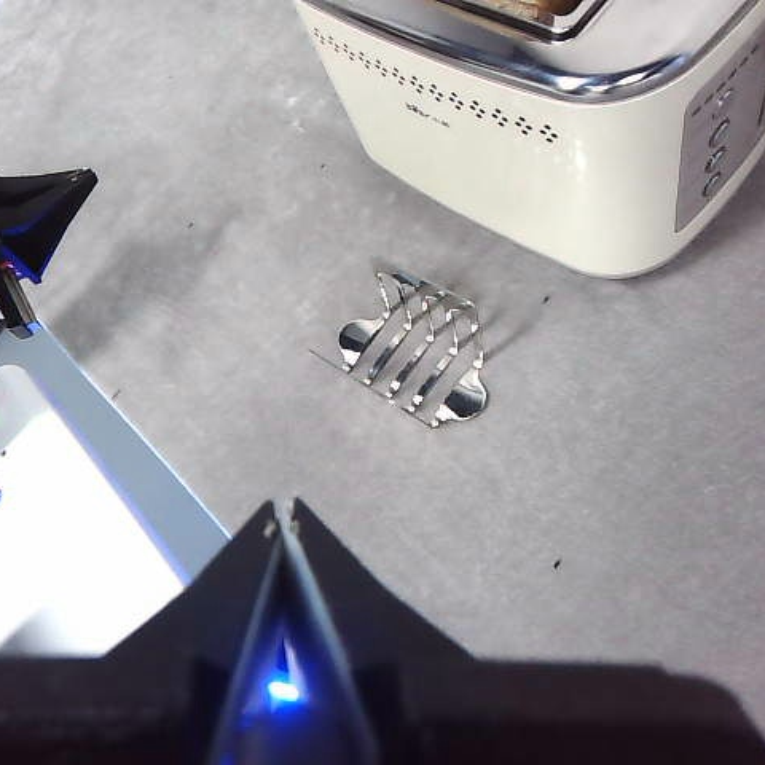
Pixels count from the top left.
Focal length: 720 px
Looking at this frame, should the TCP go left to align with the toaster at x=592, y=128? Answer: no
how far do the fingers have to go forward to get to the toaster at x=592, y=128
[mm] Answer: The toaster at x=592, y=128: 227mm.
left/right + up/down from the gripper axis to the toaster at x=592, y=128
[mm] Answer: Move the gripper 133mm to the right and 61mm up.
